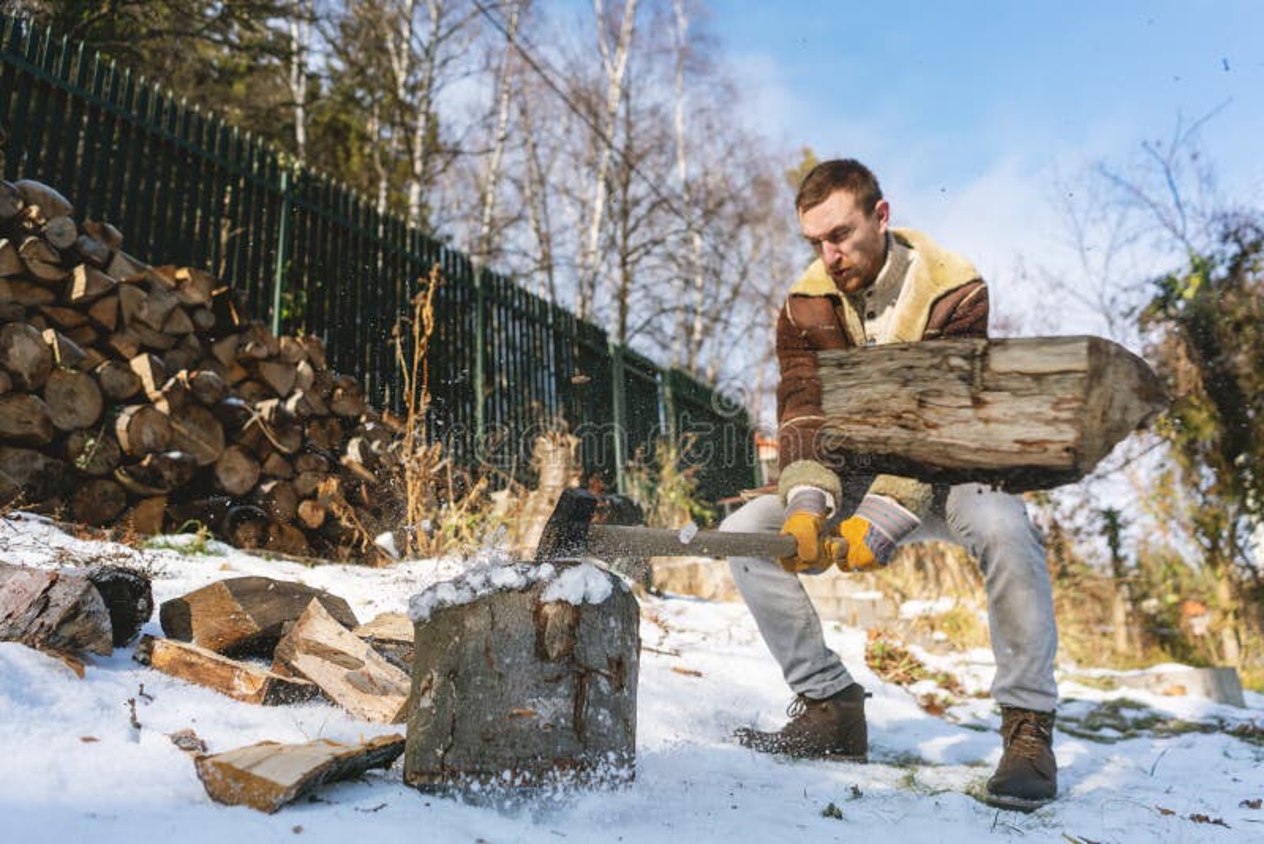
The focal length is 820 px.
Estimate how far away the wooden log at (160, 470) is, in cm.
378.5
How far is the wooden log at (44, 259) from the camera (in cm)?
350.2
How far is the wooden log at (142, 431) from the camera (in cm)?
371.3
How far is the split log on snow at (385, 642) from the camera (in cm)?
244.1
